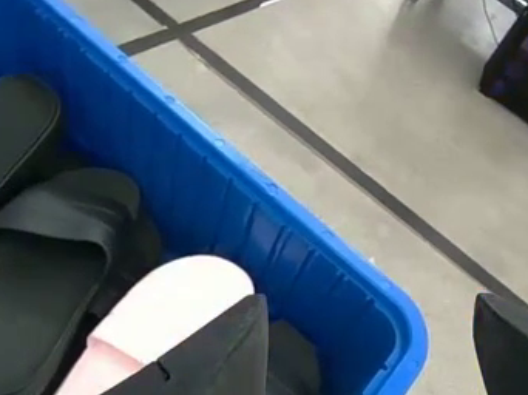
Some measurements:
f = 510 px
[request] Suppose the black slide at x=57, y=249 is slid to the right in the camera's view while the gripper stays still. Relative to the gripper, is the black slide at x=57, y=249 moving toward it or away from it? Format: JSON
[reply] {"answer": "toward it"}
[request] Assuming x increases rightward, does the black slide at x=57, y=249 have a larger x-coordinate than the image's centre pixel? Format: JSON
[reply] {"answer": "no"}
